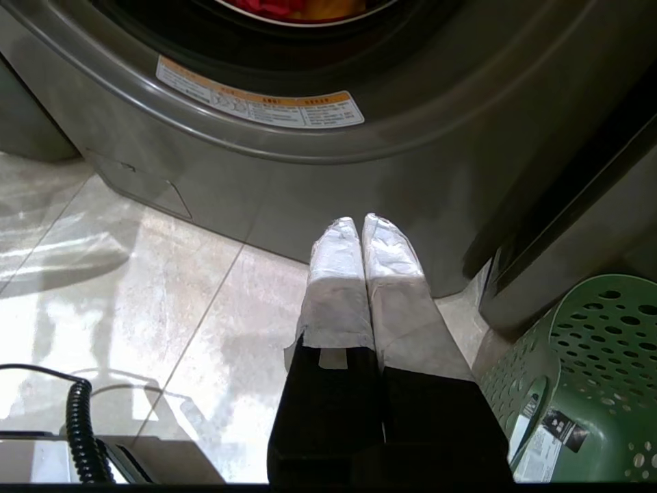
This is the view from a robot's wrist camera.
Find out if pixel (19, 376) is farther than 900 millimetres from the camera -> nope
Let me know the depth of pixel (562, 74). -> 31.0 centimetres
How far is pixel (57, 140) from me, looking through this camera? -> 79.1 centimetres
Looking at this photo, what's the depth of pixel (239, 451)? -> 63.9 centimetres
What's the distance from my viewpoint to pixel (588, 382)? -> 61.8 centimetres
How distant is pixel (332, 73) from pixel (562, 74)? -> 19.4 centimetres
